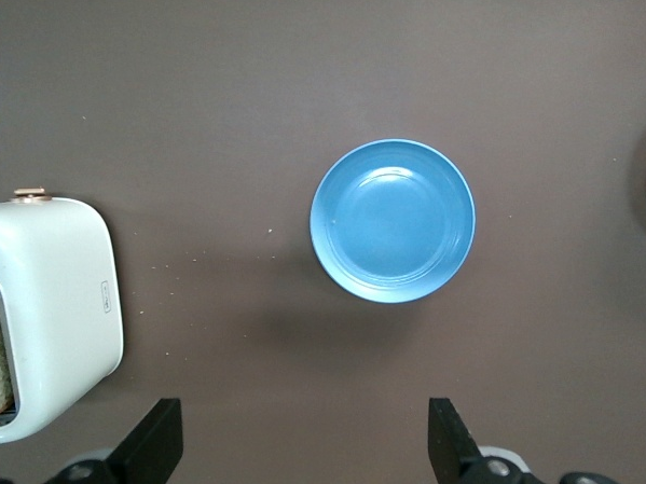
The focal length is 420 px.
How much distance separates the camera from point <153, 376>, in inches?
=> 21.9
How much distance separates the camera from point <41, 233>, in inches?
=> 15.8
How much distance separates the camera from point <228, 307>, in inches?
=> 21.3
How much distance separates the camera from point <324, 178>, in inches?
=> 19.3
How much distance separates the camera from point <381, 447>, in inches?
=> 22.5
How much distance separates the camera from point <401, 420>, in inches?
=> 22.3
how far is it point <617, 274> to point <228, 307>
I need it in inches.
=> 20.1
